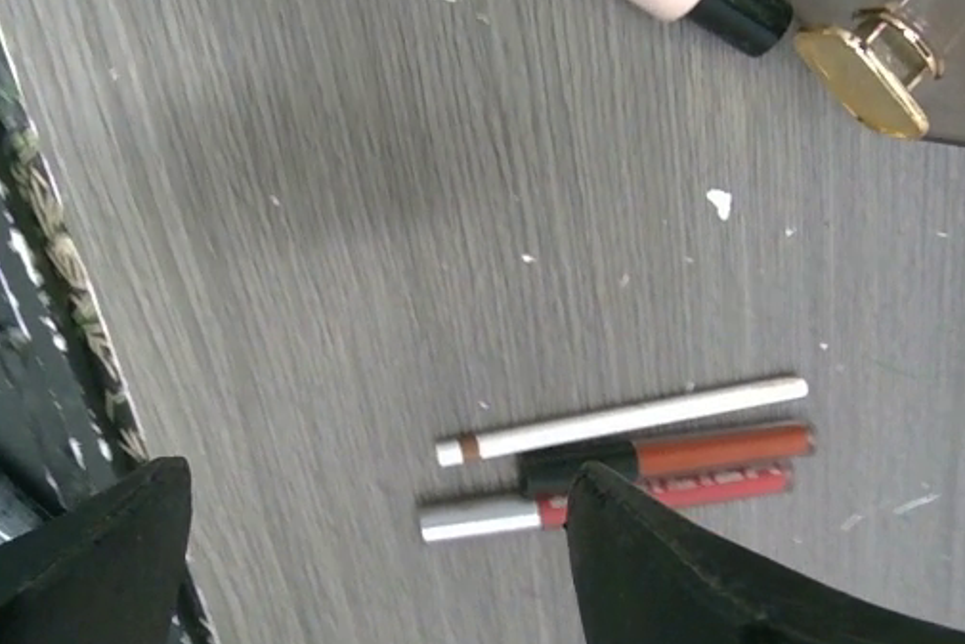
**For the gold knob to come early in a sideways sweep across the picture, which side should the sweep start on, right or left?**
right

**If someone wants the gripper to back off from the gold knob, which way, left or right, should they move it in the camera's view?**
left

